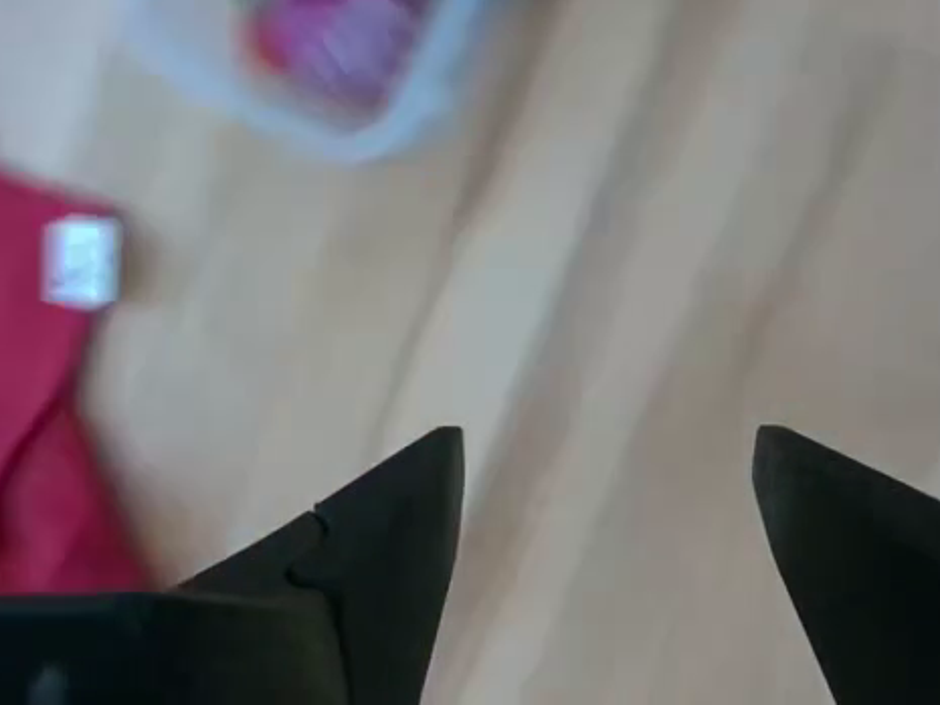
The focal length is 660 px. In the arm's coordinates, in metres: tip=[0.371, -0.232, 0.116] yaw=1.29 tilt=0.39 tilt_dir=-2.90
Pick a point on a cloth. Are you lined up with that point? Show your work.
Cloth: pixel (17, 520)
Where the gripper would land: (658, 398)
Offset right in the image ≈ -0.268 m
Offset up in the image ≈ -0.055 m
Image right, in the arm's axes = (cos(yaw), sin(yaw)) = (cos(1.29), sin(1.29)) = (0.277, 0.961)
Image up, in the arm's axes = (-sin(yaw), cos(yaw)) = (-0.961, 0.277)
Move = offset right × image right + offset up × image up = -0.268 × (0.277, 0.961) + (-0.055) × (-0.961, 0.277) = (-0.021, -0.273) m
New position = tip + move = (0.371, -0.232) + (-0.021, -0.273) = (0.350, -0.505) m
Distance to move = √((-0.021)² + (-0.273)²) = 0.274 m
Lined up (within 0.02 m)? 0.274 ≥ 0.02, so no
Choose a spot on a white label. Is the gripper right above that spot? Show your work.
White label: pixel (79, 259)
Where the gripper would land: (658, 398)
Offset right in the image ≈ -0.244 m
Offset up in the image ≈ 0.056 m
Image right, in the arm's axes = (cos(yaw), sin(yaw)) = (cos(1.29), sin(1.29)) = (0.277, 0.961)
Image up, in the arm's axes = (-sin(yaw), cos(yaw)) = (-0.961, 0.277)
Move = offset right × image right + offset up × image up = -0.244 × (0.277, 0.961) + 0.056 × (-0.961, 0.277) = (-0.121, -0.219) m
New position = tip + move = (0.371, -0.232) + (-0.121, -0.219) = (0.250, -0.451) m
Distance to move = √((-0.121)² + (-0.219)²) = 0.250 m
Lined up (within 0.02 m)? 0.250 ≥ 0.02, so no
